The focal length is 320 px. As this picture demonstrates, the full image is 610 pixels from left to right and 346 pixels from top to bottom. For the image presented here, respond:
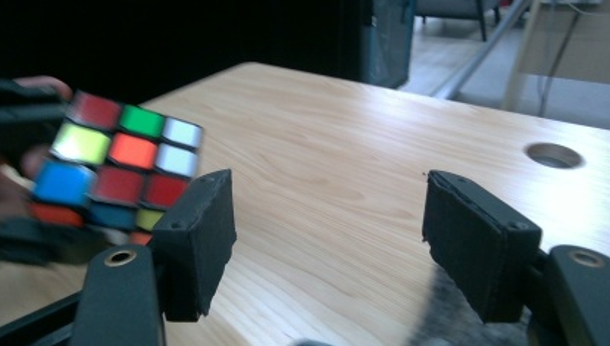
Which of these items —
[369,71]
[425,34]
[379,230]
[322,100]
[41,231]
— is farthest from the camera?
[425,34]

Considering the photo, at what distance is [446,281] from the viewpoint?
224 millimetres

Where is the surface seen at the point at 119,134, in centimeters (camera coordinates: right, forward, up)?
(-9.4, 16.0, 1.9)

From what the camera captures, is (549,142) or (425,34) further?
(425,34)

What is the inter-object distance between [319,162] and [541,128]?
0.871 feet

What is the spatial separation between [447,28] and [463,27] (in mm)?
167

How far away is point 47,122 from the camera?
171mm

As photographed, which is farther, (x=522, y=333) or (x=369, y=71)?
(x=369, y=71)

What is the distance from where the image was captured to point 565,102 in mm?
1664

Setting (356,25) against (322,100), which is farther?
(356,25)

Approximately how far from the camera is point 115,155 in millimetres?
154

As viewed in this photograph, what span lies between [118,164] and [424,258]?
0.21m

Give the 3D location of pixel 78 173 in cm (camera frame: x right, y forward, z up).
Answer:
(-10.2, 14.2, 0.0)

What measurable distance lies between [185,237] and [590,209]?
1.093ft

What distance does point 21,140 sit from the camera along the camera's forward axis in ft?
0.56

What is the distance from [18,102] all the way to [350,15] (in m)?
1.36

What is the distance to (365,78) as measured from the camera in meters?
1.57

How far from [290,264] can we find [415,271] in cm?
9.3

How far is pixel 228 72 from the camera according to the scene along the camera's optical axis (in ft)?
2.07

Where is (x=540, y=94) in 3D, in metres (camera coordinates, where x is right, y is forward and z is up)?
(0.979, 1.324, 0.325)

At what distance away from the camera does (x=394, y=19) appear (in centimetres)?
174.2

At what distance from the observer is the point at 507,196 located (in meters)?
0.29

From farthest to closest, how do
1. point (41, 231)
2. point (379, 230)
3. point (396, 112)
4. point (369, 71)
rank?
point (369, 71) → point (396, 112) → point (379, 230) → point (41, 231)
